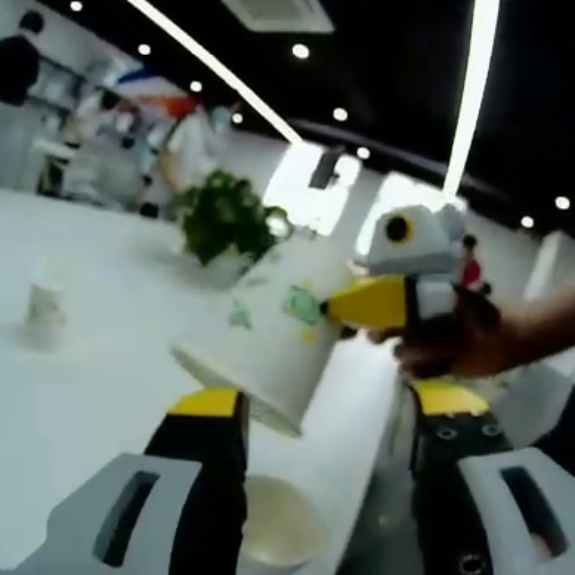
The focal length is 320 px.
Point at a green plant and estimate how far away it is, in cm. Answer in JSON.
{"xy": [225, 215], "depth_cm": 75.2}
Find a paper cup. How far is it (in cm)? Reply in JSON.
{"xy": [265, 339], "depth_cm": 12.3}
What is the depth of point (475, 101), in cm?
234.2
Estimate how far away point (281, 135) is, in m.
5.65
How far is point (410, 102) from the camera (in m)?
3.46
